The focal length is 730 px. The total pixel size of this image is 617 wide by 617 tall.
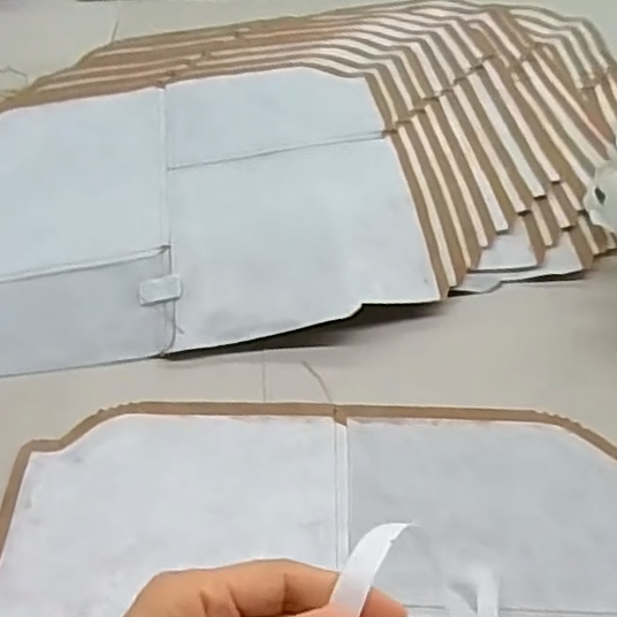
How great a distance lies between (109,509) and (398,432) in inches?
7.52

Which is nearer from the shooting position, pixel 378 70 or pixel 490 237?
pixel 490 237

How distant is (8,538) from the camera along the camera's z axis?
437mm

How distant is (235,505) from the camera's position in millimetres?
448

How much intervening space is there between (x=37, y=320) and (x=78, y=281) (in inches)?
1.74

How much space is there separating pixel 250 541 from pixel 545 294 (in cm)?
28.4

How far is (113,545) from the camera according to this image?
0.43 metres

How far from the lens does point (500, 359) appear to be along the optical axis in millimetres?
521

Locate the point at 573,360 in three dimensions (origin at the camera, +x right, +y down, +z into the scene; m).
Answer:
(0.186, 0.037, 0.521)

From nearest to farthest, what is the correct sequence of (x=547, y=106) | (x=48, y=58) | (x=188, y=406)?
1. (x=188, y=406)
2. (x=547, y=106)
3. (x=48, y=58)

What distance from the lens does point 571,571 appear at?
0.42 meters

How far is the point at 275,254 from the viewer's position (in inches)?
21.74

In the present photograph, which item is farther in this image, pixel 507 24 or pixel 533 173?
pixel 507 24

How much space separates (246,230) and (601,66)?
41.8 centimetres

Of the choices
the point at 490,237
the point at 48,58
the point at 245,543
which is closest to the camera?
the point at 245,543

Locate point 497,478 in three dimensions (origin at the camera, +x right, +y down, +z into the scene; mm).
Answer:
(117, 106, 458)

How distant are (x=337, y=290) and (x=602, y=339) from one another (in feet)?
0.63

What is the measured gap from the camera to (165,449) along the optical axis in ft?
1.56

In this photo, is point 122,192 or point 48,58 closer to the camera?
point 122,192

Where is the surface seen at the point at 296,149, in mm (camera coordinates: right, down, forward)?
(-11, -136, 623)

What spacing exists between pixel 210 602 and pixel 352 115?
19.45 inches

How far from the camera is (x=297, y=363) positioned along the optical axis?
521 millimetres

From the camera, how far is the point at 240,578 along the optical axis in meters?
0.26
